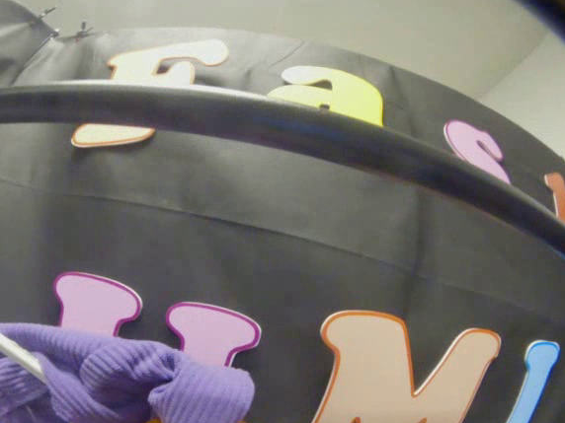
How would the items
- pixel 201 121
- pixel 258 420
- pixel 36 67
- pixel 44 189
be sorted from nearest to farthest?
pixel 201 121
pixel 258 420
pixel 44 189
pixel 36 67

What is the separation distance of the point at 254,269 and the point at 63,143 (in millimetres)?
424

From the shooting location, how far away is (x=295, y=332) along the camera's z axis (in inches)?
14.31

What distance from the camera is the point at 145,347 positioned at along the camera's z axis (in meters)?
0.104

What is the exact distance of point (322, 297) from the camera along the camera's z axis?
1.279 feet

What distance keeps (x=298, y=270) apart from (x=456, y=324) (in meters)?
0.272

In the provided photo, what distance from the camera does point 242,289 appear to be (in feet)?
1.250

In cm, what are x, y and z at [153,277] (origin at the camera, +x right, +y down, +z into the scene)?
(-16.6, 9.6, 37.4)

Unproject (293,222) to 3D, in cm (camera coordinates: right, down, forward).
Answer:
(1.6, 1.6, 43.7)

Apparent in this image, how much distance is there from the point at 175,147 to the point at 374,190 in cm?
32.2

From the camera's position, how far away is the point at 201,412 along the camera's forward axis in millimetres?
89

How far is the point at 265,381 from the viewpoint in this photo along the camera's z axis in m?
0.330

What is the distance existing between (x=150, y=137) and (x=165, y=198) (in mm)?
141

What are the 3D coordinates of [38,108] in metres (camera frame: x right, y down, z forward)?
(-0.067, -0.040, 0.069)

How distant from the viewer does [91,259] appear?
1.229ft

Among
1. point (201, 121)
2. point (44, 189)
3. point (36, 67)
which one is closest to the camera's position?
point (201, 121)

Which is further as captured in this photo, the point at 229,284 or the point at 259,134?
the point at 229,284

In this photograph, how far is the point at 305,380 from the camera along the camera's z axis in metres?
0.336

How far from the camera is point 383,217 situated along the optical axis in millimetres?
468

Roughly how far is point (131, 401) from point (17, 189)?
50.7cm

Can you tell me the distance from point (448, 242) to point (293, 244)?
0.892ft

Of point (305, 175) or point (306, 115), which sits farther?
point (305, 175)

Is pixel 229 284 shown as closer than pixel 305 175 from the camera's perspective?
Yes
